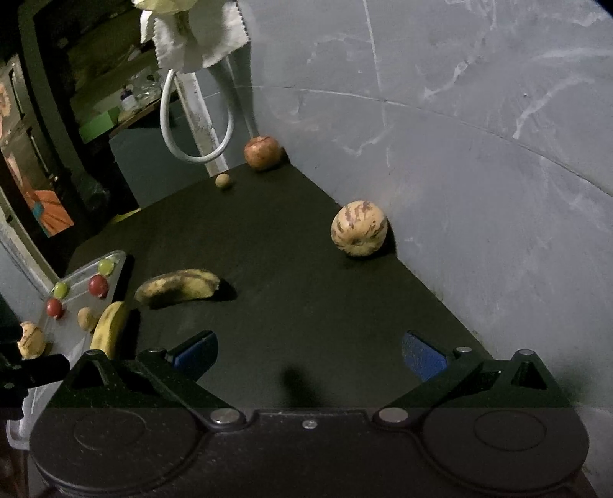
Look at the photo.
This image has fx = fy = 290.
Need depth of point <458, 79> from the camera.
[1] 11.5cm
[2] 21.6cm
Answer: [1] 11.5cm
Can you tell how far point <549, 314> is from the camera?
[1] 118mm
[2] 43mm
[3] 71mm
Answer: [1] 118mm
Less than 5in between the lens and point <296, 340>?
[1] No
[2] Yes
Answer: [1] No
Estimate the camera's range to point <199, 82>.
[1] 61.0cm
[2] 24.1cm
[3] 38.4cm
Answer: [1] 61.0cm
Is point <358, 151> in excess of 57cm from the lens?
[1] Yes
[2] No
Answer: [2] No
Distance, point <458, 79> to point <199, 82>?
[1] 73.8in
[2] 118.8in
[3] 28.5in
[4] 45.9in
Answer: [3] 28.5in
